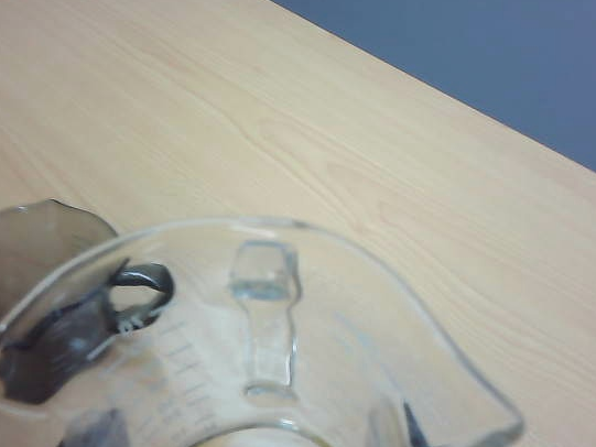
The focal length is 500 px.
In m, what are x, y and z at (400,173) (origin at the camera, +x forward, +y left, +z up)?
(0.379, -0.078, 0.038)

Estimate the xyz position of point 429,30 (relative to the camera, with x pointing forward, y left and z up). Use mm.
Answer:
(471, -123, 181)

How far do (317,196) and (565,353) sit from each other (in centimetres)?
17.4

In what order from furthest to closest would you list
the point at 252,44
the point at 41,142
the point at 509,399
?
the point at 252,44
the point at 41,142
the point at 509,399

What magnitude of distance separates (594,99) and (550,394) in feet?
0.88

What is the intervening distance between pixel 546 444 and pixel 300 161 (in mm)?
226

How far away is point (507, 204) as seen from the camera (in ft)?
1.24

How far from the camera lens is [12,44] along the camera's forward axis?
0.39 m

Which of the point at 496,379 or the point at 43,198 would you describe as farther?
the point at 43,198

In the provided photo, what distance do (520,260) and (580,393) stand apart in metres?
0.10

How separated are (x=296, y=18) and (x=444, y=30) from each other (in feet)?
0.55

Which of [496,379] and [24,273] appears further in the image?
[496,379]

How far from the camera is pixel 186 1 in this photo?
516 mm

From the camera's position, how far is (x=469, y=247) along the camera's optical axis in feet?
1.10

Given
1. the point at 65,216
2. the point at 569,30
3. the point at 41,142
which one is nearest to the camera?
the point at 65,216

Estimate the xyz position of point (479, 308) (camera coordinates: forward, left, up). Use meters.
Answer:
(0.296, -0.107, -0.050)

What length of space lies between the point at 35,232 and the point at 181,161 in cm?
14.4

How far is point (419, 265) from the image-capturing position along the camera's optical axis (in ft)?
1.02

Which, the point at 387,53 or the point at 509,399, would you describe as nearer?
the point at 509,399

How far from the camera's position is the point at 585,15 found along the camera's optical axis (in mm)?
391

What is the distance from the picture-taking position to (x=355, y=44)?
526 millimetres

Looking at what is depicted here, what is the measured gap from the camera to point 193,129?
0.36 meters

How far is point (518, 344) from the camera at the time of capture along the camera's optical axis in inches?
11.12
